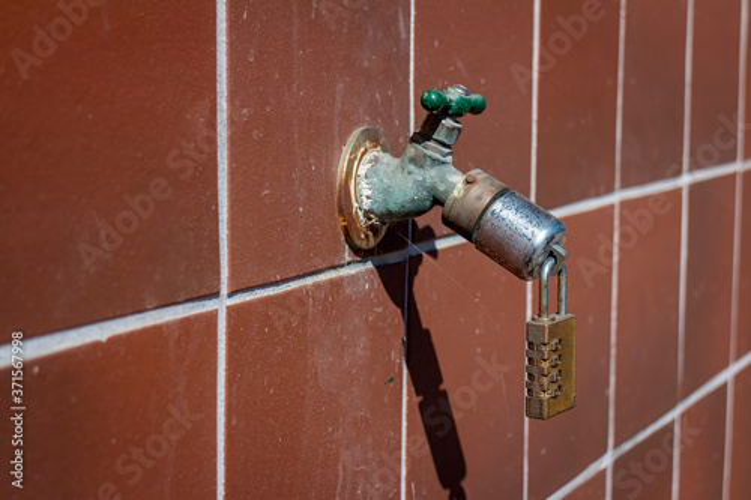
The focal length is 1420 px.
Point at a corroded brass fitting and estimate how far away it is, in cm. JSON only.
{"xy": [446, 188], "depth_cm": 72.8}
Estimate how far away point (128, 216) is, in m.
0.632
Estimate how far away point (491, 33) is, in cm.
87.0
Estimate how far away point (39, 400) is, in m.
0.604
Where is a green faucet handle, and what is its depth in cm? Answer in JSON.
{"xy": [452, 101], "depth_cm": 71.1}
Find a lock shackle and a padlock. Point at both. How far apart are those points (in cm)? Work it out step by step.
Lock shackle: pixel (545, 287), depth: about 72.2 cm
Padlock: pixel (551, 350), depth: about 72.3 cm
Gap in the image plane: about 3.2 cm
Depth gap = 72.3 - 72.2 = 0.1 cm
Distance = sqrt(gap in the image plane^2 + depth gap^2) = sqrt(3.2^2 + 0.1^2) = 3.2 cm
